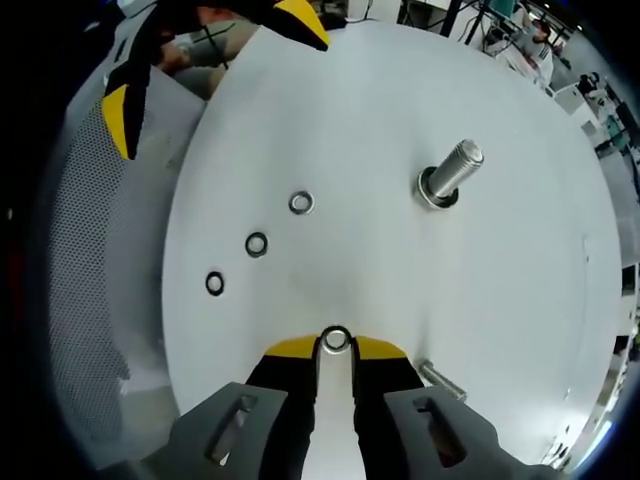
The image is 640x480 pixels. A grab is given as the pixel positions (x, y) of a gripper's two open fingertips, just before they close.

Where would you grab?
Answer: [[428, 154], [468, 198]]

